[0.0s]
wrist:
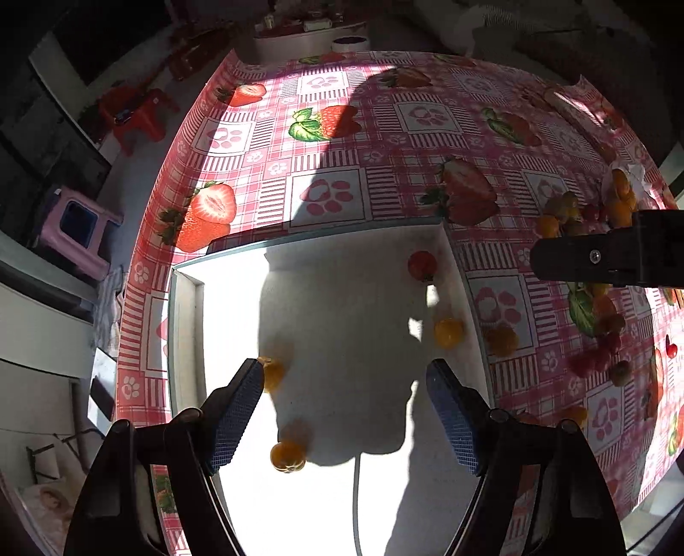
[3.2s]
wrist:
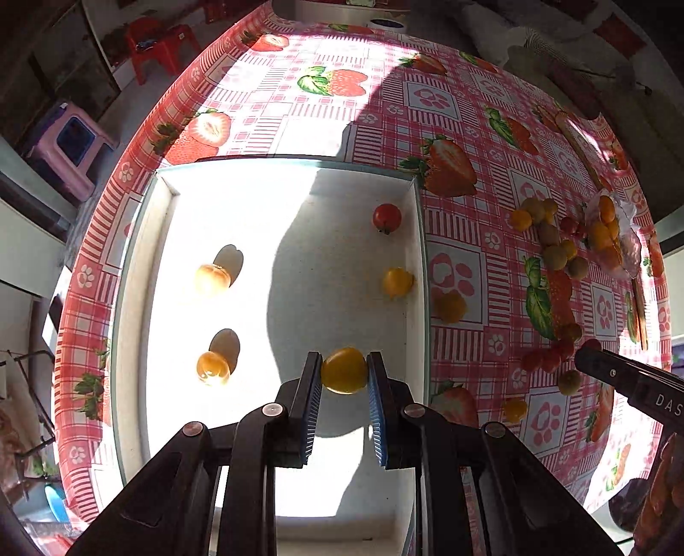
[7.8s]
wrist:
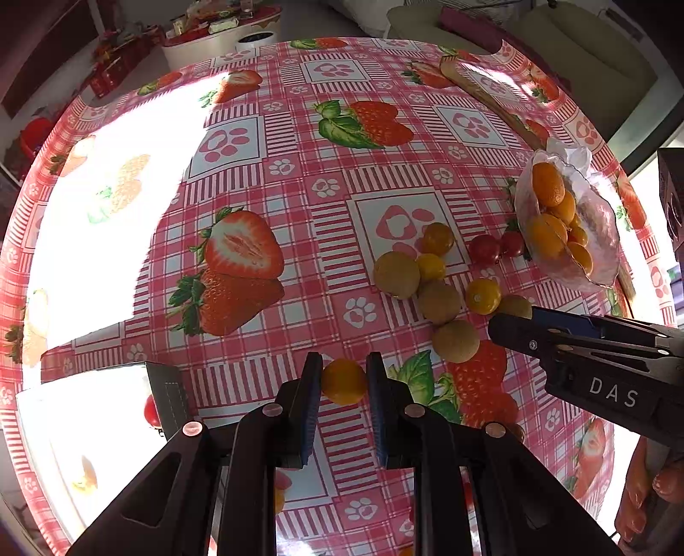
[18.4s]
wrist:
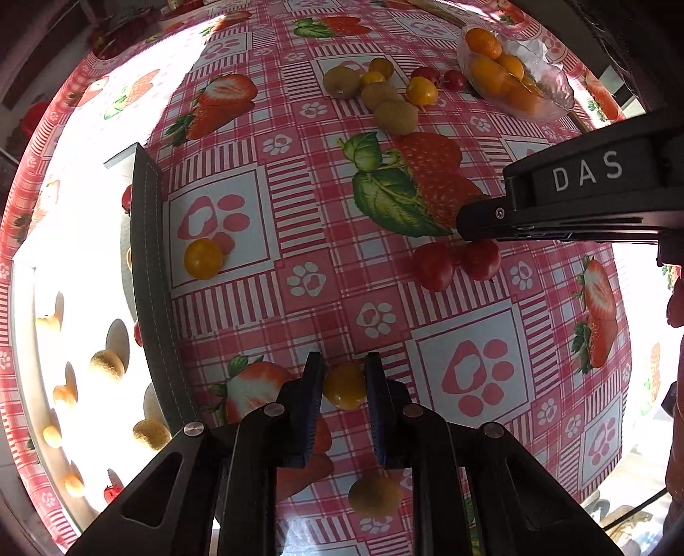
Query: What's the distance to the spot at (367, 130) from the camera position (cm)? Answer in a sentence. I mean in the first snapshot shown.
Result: It's roughly 25.5 cm from the lens.
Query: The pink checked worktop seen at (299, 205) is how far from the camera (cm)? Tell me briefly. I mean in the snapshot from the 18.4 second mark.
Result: About 14.1 cm.
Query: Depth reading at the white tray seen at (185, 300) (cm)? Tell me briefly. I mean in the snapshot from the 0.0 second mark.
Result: Around 18.5 cm.
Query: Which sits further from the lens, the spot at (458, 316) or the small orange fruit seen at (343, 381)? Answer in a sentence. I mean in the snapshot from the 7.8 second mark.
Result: I think the spot at (458, 316).
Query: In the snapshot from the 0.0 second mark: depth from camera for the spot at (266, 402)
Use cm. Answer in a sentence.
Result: Its depth is about 17.0 cm.
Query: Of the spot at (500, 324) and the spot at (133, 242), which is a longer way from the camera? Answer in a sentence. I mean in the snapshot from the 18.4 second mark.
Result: It would be the spot at (500, 324).
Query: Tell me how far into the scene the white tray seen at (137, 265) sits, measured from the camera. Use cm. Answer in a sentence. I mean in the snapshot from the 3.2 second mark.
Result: It's about 15.2 cm away.
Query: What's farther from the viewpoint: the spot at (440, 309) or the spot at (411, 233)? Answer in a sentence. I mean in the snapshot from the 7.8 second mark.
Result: The spot at (411, 233) is further away.
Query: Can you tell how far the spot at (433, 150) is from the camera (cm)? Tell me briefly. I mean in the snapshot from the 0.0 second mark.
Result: Roughly 23.8 cm.
